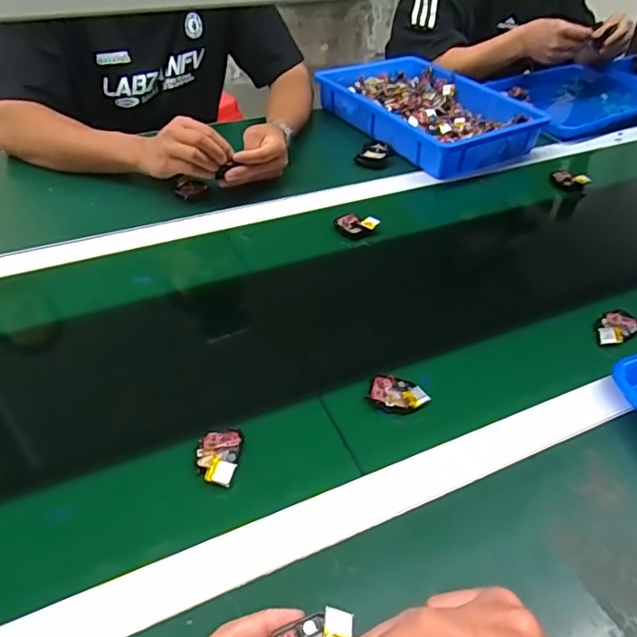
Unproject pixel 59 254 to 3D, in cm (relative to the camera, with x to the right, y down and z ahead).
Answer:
(-33.4, -8.2, 69.3)

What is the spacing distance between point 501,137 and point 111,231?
605mm

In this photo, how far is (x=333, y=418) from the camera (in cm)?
50.6

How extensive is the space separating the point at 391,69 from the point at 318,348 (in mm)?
673

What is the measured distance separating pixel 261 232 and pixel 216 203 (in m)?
0.082

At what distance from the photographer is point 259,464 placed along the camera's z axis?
19.35 inches

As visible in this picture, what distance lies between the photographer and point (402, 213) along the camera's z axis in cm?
84.9

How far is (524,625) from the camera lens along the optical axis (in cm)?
27.3

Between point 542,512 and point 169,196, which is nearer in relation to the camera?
point 542,512

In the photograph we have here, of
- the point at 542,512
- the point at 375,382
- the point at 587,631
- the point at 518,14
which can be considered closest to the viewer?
the point at 587,631

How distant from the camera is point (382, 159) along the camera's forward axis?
85.1 centimetres

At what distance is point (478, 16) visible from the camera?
3.811ft

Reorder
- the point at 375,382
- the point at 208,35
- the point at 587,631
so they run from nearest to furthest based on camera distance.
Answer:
the point at 587,631, the point at 375,382, the point at 208,35

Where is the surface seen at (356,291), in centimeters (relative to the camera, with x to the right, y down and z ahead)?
(9.9, -7.1, 142.6)

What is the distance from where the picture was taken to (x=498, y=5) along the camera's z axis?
1.187 meters

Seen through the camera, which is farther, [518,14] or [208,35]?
[518,14]

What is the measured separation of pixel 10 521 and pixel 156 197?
1.604 ft

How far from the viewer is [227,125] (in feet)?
3.941

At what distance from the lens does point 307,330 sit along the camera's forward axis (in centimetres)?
135.9

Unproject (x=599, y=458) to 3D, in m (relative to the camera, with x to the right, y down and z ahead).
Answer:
(0.250, 0.124, 0.479)

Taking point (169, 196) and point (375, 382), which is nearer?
point (375, 382)

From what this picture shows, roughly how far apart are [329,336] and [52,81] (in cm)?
83.0

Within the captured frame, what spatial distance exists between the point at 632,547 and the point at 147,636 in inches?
14.57
